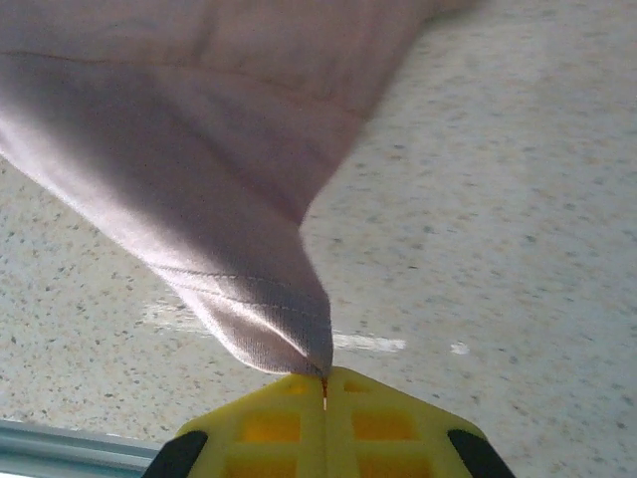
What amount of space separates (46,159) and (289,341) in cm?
13.2

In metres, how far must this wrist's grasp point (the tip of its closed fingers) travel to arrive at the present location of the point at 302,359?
0.011

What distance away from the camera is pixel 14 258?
239mm

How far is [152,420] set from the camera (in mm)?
251

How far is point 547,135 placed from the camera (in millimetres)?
181

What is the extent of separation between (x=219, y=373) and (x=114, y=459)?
109mm

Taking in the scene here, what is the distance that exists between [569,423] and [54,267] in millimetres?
311

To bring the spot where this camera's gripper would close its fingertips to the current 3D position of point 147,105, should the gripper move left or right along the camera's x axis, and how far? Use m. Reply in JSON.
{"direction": "left", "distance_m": 0.073}

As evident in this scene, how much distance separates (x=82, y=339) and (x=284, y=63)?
0.208 metres

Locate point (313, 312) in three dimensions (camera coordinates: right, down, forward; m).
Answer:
(-0.002, 0.019, 0.106)

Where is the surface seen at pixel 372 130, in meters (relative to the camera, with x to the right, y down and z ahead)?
(0.026, -0.055, 0.192)

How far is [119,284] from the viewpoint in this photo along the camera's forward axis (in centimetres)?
23.2

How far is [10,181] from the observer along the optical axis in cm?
22.8

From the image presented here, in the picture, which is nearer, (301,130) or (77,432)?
(301,130)

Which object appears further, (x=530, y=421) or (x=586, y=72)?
(x=530, y=421)

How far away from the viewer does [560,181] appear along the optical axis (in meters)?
0.184

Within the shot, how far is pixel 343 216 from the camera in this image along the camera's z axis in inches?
8.01

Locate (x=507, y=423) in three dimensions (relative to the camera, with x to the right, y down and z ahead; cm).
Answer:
(10.4, 10.1, 21.5)

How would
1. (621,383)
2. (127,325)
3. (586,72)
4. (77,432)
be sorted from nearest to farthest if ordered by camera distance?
1. (586,72)
2. (621,383)
3. (127,325)
4. (77,432)

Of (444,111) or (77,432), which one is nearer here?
(444,111)

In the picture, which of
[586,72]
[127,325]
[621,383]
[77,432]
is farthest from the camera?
[77,432]

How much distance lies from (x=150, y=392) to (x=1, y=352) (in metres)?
0.107

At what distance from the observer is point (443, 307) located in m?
0.206

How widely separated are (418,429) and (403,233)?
14.4cm

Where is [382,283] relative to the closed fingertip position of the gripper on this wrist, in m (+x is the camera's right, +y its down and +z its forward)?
(0.032, -0.013, 0.115)

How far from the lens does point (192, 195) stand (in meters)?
0.137

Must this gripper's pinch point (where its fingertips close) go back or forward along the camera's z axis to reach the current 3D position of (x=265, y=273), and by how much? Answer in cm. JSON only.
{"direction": "forward", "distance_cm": 1.8}
